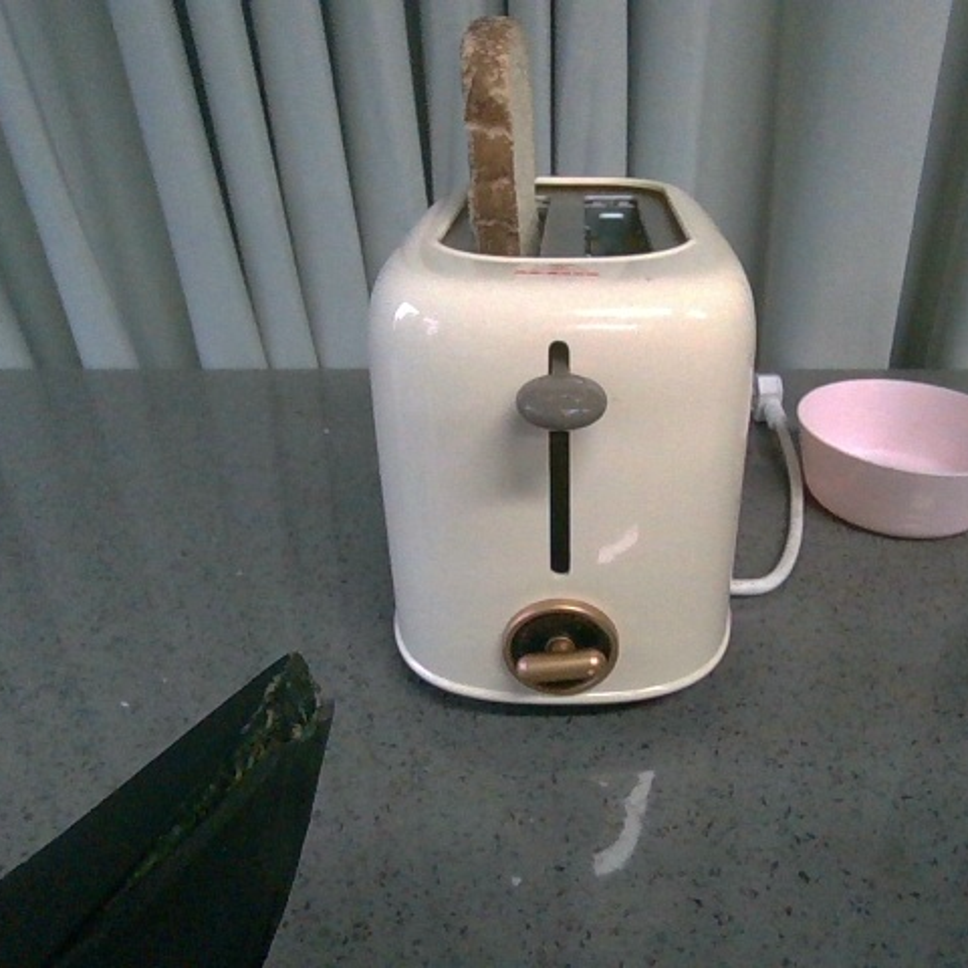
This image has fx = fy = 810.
The pink bowl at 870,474: nearer than 800 mm to the end effector's fingertips?
Yes.
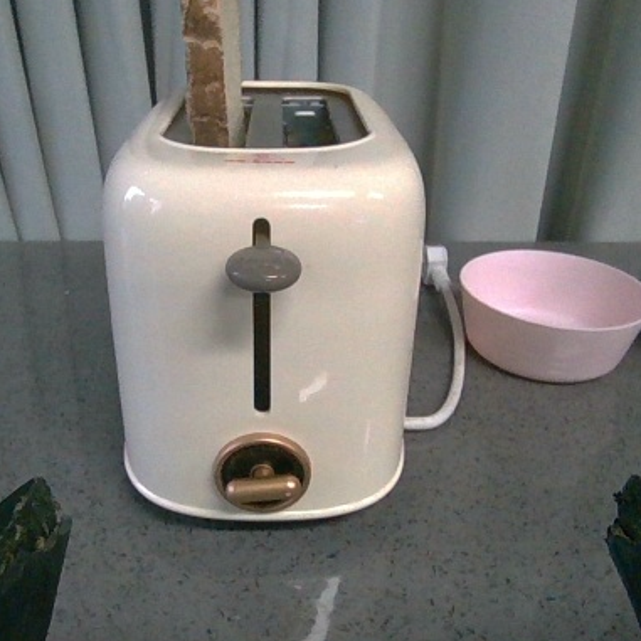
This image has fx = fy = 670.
The pink bowl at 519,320: nearer than 100 mm to the end effector's fingertips?
No.
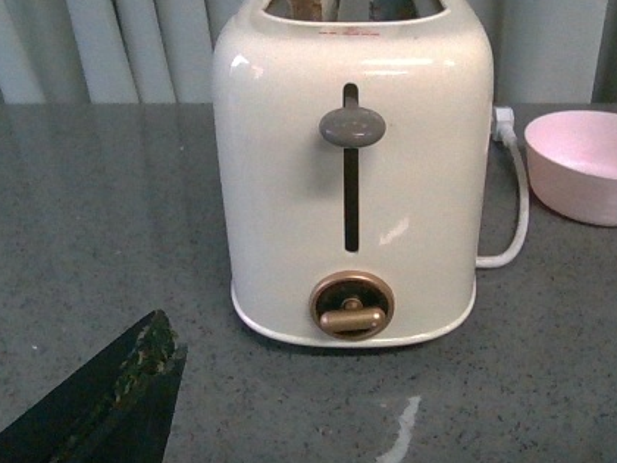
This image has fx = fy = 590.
The pink bowl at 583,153: nearer than 750 mm to the end effector's fingertips?
Yes.
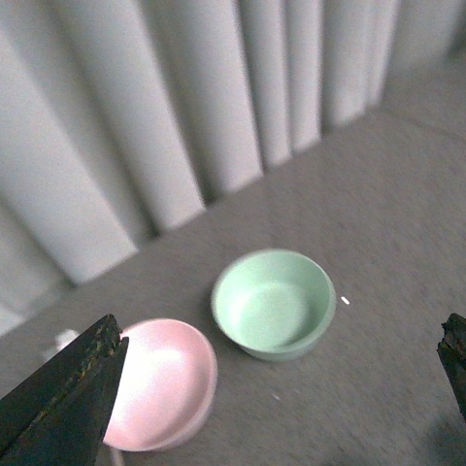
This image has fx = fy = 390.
The green bowl at 273,298: nearer than 530 mm to the end effector's fingertips?
Yes.
